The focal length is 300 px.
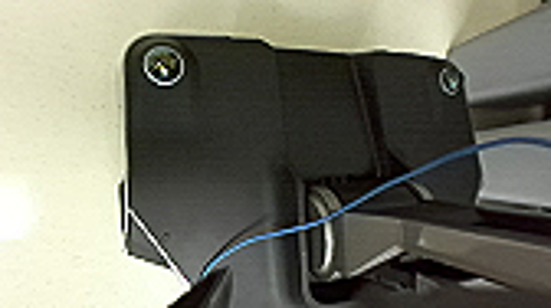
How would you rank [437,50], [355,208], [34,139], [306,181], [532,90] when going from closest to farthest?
[355,208], [306,181], [34,139], [532,90], [437,50]

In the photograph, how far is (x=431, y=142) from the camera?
0.56 metres

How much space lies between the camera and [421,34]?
3.174 ft

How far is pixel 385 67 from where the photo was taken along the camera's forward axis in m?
0.56

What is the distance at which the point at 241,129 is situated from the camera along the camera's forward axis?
440 millimetres

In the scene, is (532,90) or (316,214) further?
(532,90)

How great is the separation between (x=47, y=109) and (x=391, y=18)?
37.45 inches

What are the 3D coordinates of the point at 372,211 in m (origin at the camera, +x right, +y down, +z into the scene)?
(0.110, 0.065, 0.338)

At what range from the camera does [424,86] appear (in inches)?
22.84

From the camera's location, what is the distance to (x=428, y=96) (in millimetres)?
580

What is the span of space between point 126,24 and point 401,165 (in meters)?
0.65

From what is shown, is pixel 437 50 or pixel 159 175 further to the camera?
pixel 437 50

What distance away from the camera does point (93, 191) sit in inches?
24.70

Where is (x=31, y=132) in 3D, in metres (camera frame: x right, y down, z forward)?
(-0.492, -0.044, 0.601)

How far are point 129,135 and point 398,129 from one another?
0.44 meters

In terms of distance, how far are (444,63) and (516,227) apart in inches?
18.34

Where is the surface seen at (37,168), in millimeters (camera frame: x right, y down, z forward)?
(-478, 29, 600)

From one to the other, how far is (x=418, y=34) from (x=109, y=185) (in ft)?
3.24

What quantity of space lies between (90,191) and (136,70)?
13.92 inches

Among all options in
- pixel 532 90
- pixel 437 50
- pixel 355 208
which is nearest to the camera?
pixel 355 208

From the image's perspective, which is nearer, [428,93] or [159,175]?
[159,175]

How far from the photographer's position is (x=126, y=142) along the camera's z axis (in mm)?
395

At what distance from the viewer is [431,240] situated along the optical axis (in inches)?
10.16
